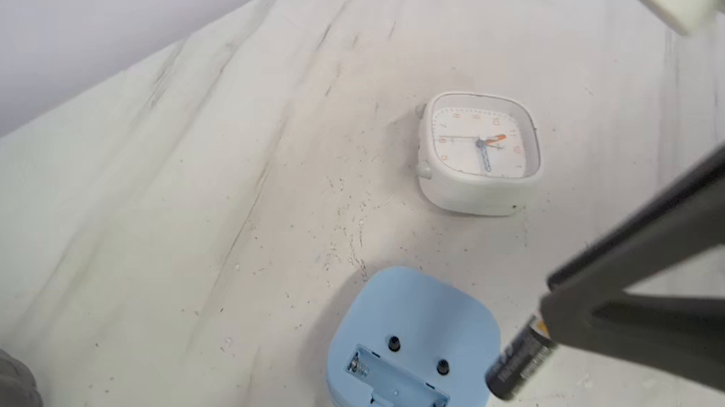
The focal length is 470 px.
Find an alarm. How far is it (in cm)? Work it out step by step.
Position in the image: (478, 166)
Opposite edges: (419, 151), (540, 157)
Size in the image = √((540 − 419)² + (157 − 151)²) = 121 px
Real size ≈ 9.4 cm
Distance from the camera = focal length × real size ÷ size in the image = 470 × 9.4 ÷ 121 = 36.5 cm
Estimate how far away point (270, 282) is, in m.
0.34
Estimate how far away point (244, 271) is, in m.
0.35
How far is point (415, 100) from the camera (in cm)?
44.9
